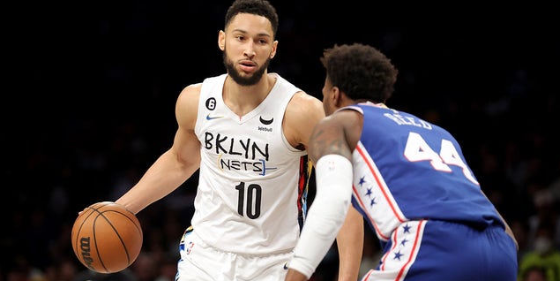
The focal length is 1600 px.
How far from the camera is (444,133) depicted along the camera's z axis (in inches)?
259

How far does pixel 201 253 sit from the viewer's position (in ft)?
28.2

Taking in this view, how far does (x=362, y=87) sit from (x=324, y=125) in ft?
1.31

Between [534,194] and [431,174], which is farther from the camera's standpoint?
[534,194]

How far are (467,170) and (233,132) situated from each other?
2.40m

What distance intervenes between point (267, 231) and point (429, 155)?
243 centimetres

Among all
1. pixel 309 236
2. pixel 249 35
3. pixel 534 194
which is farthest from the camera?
pixel 534 194

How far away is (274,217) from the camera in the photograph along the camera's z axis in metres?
8.56

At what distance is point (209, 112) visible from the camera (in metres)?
8.84

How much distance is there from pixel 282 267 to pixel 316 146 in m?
2.27

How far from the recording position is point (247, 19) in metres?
8.59

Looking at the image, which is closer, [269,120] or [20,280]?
[269,120]

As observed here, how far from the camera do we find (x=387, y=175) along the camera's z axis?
6.12 metres

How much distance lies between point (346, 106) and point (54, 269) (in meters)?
11.9

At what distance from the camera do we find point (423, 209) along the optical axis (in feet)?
19.6

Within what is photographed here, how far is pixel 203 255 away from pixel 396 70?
2096mm

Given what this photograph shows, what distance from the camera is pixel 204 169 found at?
29.3 ft

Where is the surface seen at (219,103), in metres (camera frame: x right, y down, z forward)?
(-0.34, -0.20, 8.84)

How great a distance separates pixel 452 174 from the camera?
20.3 ft

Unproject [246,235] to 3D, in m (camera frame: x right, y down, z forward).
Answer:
(-0.18, 0.50, 8.48)

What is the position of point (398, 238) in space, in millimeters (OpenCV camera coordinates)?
(446, 368, 6035)

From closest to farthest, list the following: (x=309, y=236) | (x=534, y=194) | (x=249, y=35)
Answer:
(x=309, y=236), (x=249, y=35), (x=534, y=194)
